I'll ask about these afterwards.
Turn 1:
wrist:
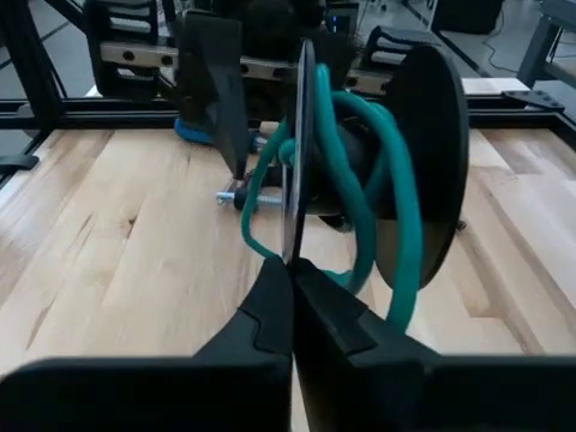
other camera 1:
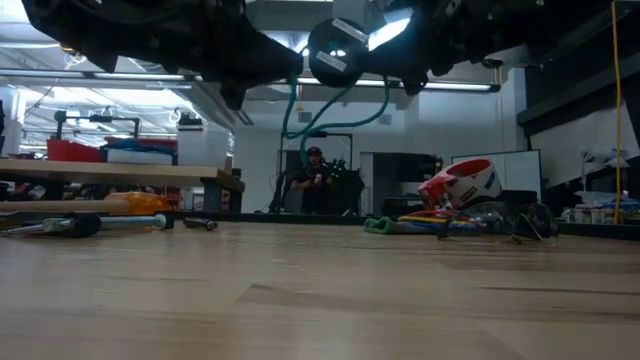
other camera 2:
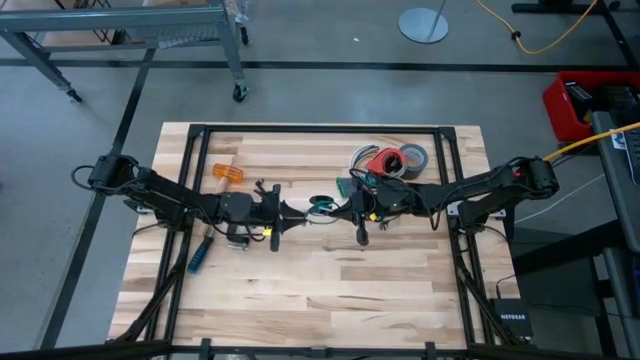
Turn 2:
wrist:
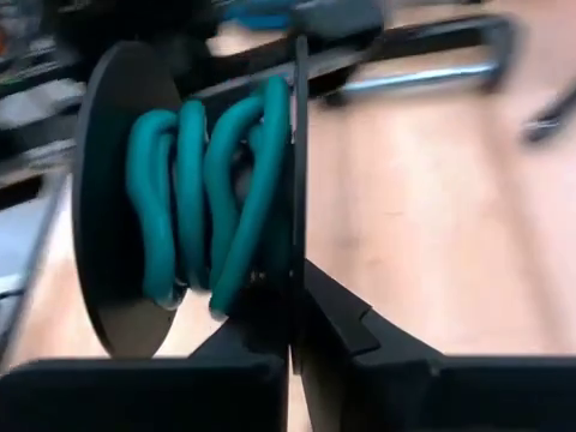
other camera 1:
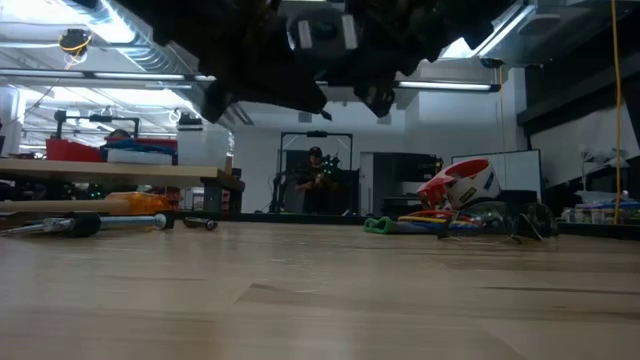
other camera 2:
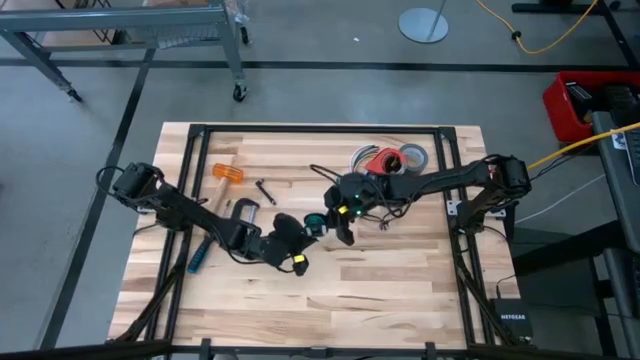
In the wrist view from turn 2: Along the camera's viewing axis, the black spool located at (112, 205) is 8.4 centimeters out.
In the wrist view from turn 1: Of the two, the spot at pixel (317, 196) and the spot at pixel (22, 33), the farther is the spot at pixel (22, 33).
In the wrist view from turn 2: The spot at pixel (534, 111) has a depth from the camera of 29.2 centimeters.
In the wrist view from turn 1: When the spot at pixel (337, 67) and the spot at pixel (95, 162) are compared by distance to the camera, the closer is the spot at pixel (337, 67).
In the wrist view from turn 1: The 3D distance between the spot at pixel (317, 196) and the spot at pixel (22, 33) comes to 56.5 centimeters.
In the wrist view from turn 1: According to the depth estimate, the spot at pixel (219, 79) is 17.9 centimeters from the camera.
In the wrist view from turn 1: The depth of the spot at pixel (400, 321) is 9.3 centimeters.
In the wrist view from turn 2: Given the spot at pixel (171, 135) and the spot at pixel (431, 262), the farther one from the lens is the spot at pixel (431, 262).
